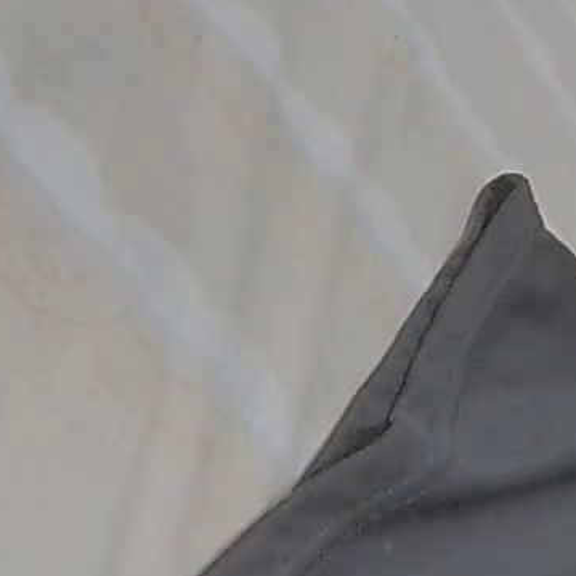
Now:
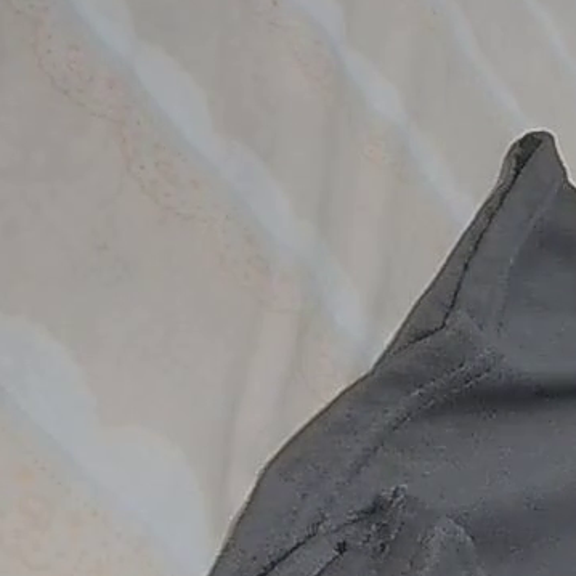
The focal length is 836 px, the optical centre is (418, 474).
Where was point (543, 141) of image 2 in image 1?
[516, 185]
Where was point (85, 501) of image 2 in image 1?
out of view
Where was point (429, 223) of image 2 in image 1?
[374, 294]
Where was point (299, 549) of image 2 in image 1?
out of view
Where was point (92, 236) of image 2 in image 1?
out of view
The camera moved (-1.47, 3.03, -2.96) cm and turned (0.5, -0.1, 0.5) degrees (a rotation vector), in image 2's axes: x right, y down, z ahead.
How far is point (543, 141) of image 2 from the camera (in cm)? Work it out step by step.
In image 1: (516, 185)
Lens distortion: too large to triangulate
Depth ≈ 29.7 cm
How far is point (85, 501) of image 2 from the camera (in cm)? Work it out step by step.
In image 1: out of view, so can't triangulate
Depth ≈ 14.4 cm
